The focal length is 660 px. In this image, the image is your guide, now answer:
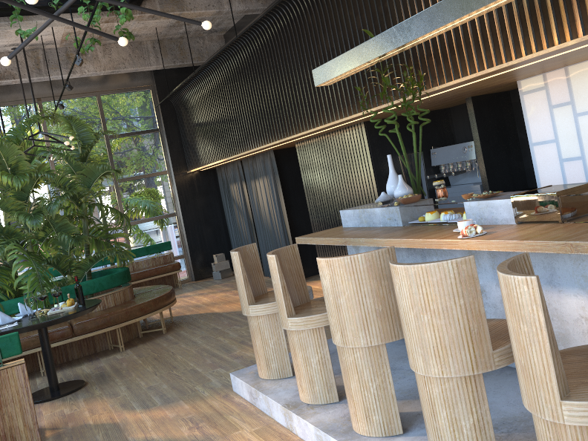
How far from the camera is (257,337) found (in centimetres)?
502

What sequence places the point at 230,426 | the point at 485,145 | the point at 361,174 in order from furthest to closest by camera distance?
the point at 361,174 > the point at 485,145 > the point at 230,426

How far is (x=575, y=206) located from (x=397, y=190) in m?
1.89

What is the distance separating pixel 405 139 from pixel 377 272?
438 centimetres

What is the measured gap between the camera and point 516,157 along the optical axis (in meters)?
6.77

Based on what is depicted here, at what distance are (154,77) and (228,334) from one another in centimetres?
666

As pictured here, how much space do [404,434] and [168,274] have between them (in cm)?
918

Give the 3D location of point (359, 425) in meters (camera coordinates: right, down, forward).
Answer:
(0.36, 1.09, 3.61)

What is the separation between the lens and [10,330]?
616cm

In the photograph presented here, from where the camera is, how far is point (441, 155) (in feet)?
24.0

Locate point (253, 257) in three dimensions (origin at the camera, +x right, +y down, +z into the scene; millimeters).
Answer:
(-311, 291, 5323)

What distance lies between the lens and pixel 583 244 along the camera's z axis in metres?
2.75

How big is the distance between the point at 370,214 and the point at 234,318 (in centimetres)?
360

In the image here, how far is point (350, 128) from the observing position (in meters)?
7.63

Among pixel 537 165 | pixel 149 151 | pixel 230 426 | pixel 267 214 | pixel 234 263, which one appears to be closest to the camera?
pixel 230 426

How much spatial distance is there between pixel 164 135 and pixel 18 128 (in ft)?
12.5

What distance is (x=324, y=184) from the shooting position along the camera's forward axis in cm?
864

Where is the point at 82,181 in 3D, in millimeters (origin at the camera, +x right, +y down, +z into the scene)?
(-2718, -521, 8933)

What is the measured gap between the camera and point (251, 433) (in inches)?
175

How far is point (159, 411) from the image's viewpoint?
5383mm

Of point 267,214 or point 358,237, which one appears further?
point 267,214

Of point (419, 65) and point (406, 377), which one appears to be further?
point (419, 65)

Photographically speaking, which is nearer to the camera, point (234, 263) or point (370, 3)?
point (234, 263)
